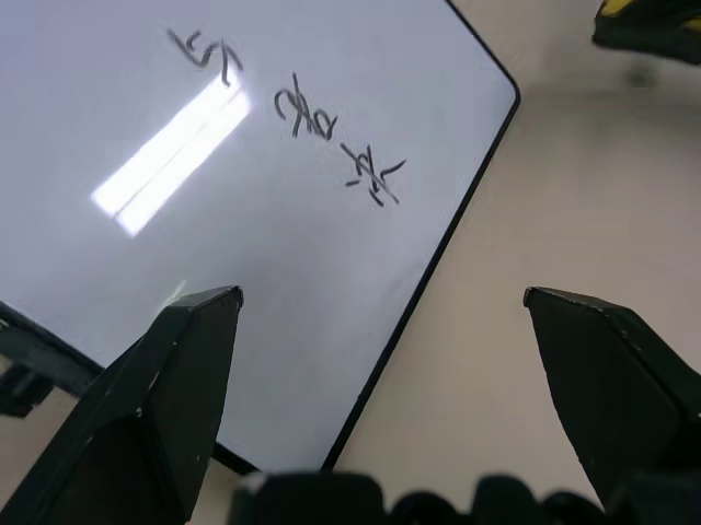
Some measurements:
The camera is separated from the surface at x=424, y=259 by 212 mm.
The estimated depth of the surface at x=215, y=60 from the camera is 175 mm.
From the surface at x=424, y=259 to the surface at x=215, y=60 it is 128 mm.
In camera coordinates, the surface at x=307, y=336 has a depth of 173 mm.
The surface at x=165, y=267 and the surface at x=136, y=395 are 99 mm apart.
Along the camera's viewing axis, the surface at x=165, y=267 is 151 mm out.
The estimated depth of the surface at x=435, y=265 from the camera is 215 mm.
